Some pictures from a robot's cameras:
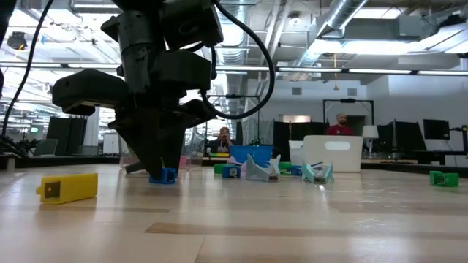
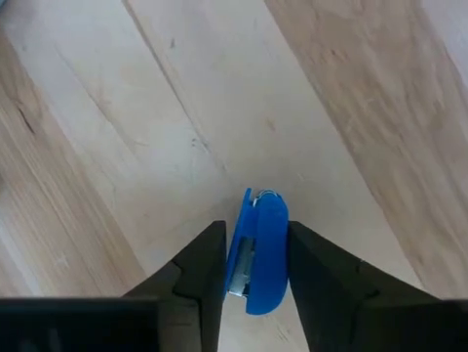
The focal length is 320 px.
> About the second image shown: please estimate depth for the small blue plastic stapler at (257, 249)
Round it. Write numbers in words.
Ten centimetres
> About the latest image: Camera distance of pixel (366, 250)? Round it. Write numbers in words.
Twelve centimetres
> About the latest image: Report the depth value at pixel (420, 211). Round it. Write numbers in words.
Eleven centimetres
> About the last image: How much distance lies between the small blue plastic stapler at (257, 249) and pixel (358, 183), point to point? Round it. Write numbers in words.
Five centimetres
